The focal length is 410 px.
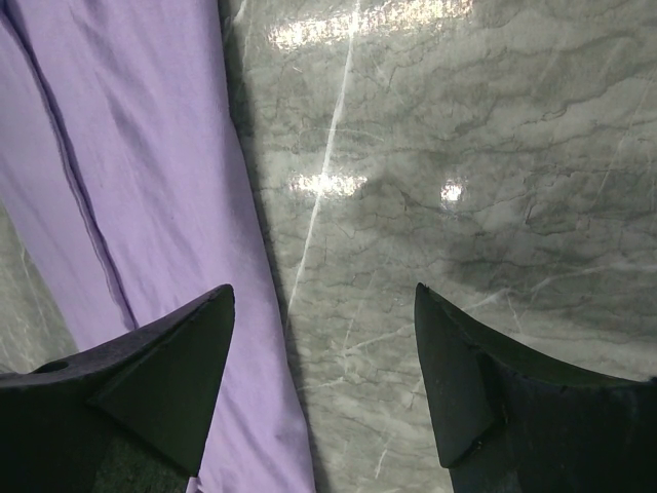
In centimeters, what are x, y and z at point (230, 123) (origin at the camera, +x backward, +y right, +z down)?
(-17.1, -4.5, -5.1)

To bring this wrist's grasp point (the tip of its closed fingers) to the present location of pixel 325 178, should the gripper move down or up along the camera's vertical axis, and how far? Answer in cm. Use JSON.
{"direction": "up", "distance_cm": 4.6}

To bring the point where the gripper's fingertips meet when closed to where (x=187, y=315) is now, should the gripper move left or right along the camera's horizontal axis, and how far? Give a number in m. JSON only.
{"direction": "left", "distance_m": 0.035}

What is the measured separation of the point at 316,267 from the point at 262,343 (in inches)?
2.34

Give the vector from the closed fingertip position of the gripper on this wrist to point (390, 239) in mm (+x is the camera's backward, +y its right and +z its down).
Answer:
(-16, 27, -20)

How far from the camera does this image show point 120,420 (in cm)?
7.2

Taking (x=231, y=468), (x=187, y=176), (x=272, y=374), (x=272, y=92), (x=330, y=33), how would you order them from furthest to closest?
(x=231, y=468) → (x=272, y=374) → (x=187, y=176) → (x=272, y=92) → (x=330, y=33)

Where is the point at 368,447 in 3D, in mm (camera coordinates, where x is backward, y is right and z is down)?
(-232, 18, 117)

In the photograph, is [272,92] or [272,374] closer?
[272,92]

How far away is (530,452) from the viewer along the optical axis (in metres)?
0.061

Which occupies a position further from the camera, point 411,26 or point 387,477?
point 387,477

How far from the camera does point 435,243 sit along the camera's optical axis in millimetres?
156

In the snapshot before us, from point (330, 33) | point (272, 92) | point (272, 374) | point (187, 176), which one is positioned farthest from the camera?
point (272, 374)

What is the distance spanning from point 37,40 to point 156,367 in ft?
0.740

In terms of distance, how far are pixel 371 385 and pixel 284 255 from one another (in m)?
0.081

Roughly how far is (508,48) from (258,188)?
4.61 inches

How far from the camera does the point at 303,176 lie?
0.567 ft

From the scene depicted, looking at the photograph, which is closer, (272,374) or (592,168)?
(592,168)

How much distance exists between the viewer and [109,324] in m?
0.321

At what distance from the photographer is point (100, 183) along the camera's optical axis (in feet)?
0.809

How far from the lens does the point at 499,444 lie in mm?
70

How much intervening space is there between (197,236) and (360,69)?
12.6cm

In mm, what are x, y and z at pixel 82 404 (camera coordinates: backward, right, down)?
(-62, -39, 25)

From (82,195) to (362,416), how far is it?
0.222 meters

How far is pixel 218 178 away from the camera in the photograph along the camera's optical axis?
0.177m

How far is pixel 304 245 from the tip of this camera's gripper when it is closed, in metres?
0.046

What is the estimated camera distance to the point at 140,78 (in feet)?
0.609
